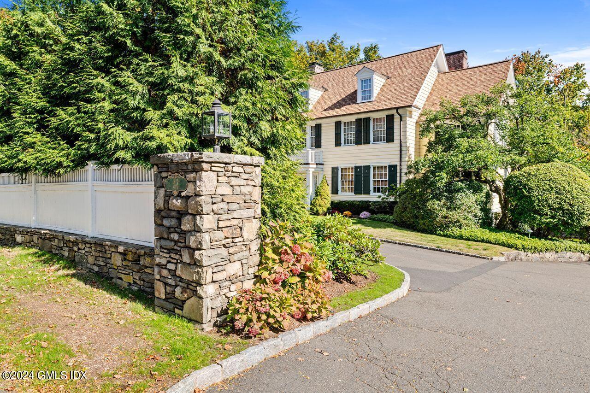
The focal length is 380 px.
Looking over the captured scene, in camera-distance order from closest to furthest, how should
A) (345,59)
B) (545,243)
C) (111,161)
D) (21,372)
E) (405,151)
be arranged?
(21,372)
(111,161)
(545,243)
(405,151)
(345,59)

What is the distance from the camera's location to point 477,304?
7.20 metres

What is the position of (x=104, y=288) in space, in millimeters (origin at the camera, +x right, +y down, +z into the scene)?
(-3327, 1613, 6617)

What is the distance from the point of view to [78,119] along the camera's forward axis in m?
8.12

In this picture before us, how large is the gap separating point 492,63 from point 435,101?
4090 mm

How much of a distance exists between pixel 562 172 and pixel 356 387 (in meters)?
14.2

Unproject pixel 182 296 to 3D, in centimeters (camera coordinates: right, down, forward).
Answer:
(-162, 143, 543)

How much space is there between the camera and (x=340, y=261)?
754 centimetres

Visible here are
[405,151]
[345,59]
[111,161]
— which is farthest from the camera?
[345,59]

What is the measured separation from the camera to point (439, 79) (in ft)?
73.0

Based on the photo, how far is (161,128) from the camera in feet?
23.4

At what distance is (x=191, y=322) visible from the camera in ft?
17.4

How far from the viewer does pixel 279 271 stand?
5.84m

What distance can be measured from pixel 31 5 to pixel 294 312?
34.5 feet

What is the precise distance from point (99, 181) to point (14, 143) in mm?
3819

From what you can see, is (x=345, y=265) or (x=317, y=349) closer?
(x=317, y=349)

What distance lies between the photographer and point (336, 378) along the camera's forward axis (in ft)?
14.2

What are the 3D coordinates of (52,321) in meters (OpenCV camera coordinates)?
(-3.37, 1.73, 5.25)

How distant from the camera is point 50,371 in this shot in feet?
13.3

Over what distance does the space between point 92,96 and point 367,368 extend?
23.3 feet

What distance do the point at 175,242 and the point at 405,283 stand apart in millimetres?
4862

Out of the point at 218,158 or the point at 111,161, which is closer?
the point at 218,158

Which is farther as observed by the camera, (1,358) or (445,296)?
(445,296)
